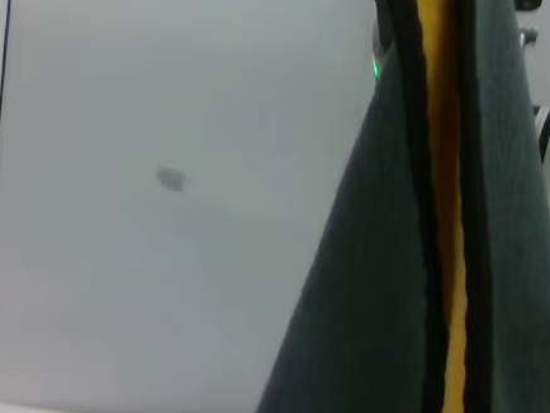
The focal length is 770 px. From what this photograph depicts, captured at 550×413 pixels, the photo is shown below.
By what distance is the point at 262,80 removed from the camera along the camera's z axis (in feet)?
2.750

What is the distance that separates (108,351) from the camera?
844mm

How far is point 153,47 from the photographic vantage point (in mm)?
826

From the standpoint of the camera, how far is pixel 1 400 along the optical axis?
0.836m

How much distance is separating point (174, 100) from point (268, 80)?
0.344 ft

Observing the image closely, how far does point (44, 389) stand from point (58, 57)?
36.1 cm

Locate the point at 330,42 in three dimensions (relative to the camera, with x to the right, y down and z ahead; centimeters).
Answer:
(6.0, -18.0, 84.1)

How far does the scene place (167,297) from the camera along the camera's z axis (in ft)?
2.775

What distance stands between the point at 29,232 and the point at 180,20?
0.283 m

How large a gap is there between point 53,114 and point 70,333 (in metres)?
0.240

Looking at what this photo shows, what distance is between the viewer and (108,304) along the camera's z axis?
0.842m

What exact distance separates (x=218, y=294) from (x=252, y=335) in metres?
0.058

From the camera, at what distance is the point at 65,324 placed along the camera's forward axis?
84.0 cm

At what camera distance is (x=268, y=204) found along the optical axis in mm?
848

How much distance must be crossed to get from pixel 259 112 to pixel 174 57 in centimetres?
11.0

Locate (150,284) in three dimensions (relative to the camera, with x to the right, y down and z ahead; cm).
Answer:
(-13.7, 8.6, 84.4)

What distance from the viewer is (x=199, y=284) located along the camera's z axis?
2.780 ft

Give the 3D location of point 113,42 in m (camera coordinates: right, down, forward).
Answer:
(-0.175, -0.178, 0.822)
